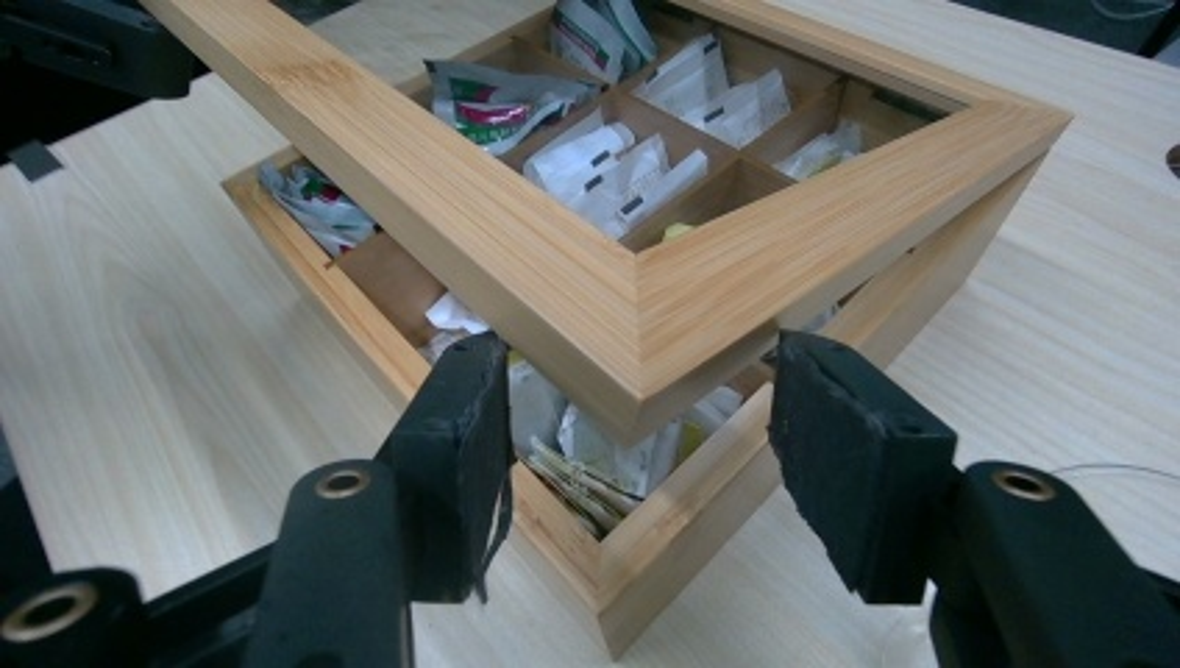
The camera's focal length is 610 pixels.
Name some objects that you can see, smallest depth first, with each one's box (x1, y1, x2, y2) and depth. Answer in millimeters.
- white tea bag: [559, 404, 682, 498]; 162 mm
- wooden tea box: [145, 0, 1069, 657]; 173 mm
- white tea bag: [685, 387, 740, 437]; 185 mm
- white tea bag: [507, 359, 568, 456]; 195 mm
- white tea bag: [618, 150, 707, 237]; 227 mm
- white tea bag: [774, 120, 863, 181]; 247 mm
- white tea bag: [568, 134, 668, 239]; 249 mm
- white tea bag: [417, 328, 470, 365]; 254 mm
- white tea bag: [426, 292, 490, 334]; 255 mm
- white tea bag: [523, 111, 635, 203]; 257 mm
- white tea bag: [685, 70, 790, 148]; 263 mm
- white tea bag: [635, 36, 729, 117]; 280 mm

